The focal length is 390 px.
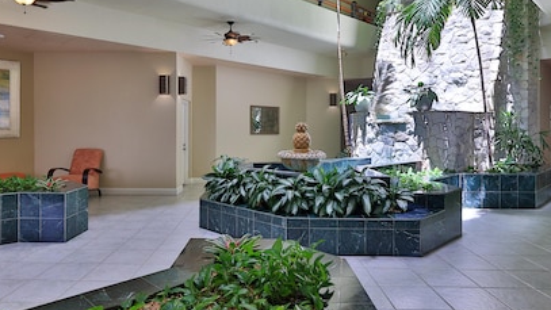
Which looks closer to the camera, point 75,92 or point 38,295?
point 38,295

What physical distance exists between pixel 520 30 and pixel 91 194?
8973 millimetres

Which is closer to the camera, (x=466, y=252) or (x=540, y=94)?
(x=466, y=252)

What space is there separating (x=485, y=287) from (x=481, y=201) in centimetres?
365

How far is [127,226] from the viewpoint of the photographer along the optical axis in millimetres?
5097

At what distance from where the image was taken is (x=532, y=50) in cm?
797

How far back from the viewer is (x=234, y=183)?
502cm

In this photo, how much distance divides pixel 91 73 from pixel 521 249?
7216 millimetres

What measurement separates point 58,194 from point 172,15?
143 inches

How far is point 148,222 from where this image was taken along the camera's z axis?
5.34 metres

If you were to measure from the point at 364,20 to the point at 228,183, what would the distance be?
24.1ft

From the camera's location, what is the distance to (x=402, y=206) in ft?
14.2

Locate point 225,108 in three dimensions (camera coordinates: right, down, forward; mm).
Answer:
(-1206, -1103, 9016)

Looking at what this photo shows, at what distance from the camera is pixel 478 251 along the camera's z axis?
4.26 metres

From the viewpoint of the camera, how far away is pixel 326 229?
4.04 m

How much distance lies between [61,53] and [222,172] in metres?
4.34

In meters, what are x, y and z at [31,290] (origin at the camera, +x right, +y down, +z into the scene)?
(-1.99, 1.10, 3.09)

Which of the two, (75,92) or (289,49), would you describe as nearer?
(75,92)

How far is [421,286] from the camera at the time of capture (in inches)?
131

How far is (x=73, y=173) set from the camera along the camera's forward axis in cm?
696

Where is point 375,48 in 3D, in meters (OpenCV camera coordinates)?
(2.63, -2.86, 10.26)

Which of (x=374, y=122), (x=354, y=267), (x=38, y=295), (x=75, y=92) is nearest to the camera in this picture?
(x=38, y=295)

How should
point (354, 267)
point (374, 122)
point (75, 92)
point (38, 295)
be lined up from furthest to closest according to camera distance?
1. point (374, 122)
2. point (75, 92)
3. point (354, 267)
4. point (38, 295)
